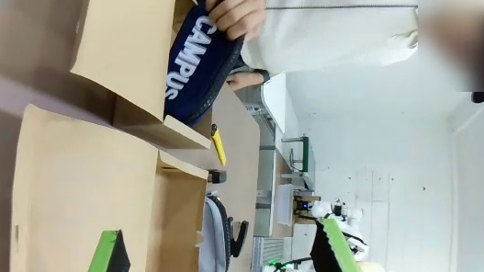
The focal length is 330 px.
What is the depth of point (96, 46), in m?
0.296
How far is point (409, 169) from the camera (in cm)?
302.2
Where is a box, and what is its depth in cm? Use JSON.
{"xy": [88, 179], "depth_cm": 32.6}
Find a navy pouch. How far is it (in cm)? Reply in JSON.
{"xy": [202, 55], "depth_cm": 47.6}
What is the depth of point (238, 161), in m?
1.049
